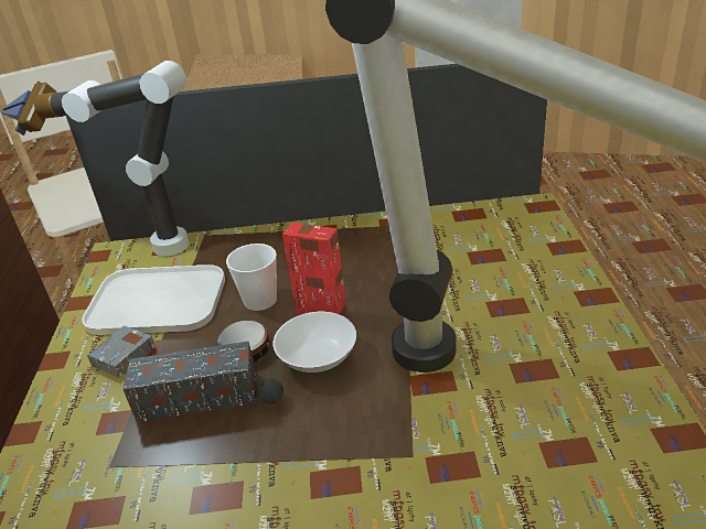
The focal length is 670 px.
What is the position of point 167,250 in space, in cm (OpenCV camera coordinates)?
(-39.5, -2.9, 144.4)

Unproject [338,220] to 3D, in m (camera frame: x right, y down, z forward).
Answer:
(-0.033, -0.098, 1.517)

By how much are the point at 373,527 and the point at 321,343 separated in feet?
1.218

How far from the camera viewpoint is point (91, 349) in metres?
1.227

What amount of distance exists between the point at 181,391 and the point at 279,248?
0.473m

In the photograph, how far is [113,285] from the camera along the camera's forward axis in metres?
1.379

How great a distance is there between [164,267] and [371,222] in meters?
0.451

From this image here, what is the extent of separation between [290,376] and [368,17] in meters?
0.595

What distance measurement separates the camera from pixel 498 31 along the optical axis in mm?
770

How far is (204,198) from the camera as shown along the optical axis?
1618 millimetres

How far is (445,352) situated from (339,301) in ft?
0.735

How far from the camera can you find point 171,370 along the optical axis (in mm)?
1051

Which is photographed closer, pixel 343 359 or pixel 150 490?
pixel 150 490

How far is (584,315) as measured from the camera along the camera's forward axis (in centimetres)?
117.9

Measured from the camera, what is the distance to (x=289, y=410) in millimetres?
1060

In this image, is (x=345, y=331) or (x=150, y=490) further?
(x=345, y=331)

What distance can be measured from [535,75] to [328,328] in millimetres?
592

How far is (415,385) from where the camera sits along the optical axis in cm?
108.0

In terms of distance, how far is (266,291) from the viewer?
49.20 inches

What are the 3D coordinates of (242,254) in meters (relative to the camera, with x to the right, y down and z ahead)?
(-0.210, -0.020, 1.279)
